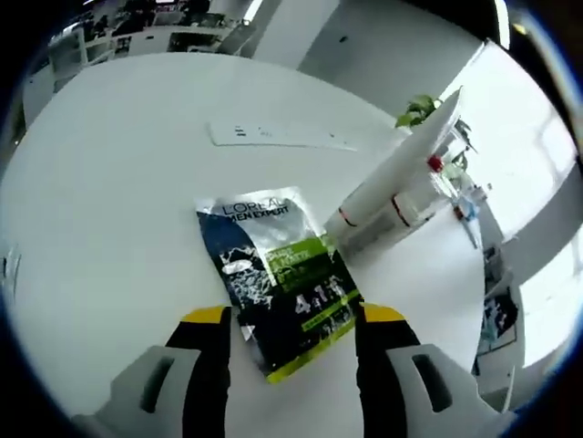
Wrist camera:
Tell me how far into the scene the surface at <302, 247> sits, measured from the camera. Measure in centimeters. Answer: about 17.3 cm
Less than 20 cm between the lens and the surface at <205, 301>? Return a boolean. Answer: true
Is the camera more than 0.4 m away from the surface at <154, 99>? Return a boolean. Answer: false
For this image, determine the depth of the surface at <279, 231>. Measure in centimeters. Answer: about 17.2 cm
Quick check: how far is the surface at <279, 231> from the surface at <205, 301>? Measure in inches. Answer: about 3.4 in
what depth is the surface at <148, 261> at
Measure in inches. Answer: about 4.3 in
